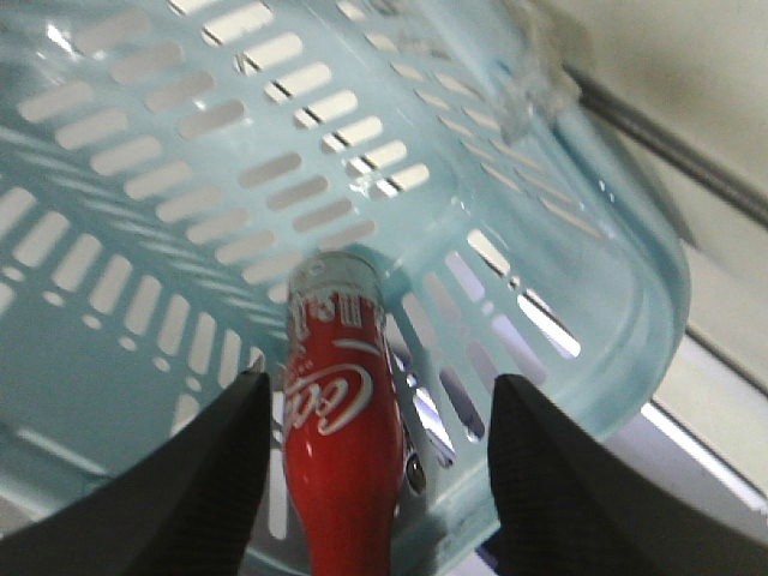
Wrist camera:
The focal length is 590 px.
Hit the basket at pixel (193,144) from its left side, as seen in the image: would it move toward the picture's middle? yes
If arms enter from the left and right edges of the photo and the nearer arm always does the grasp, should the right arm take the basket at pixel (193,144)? no
